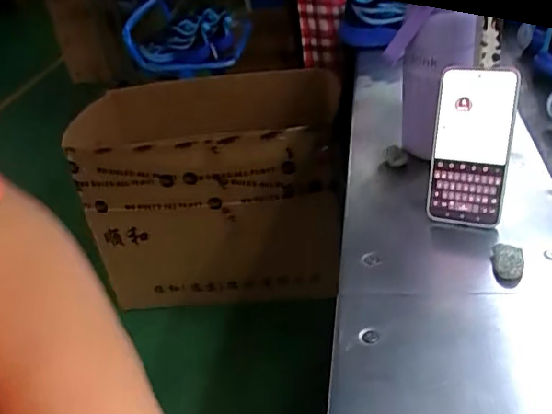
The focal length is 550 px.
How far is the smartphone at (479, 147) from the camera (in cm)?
56.3
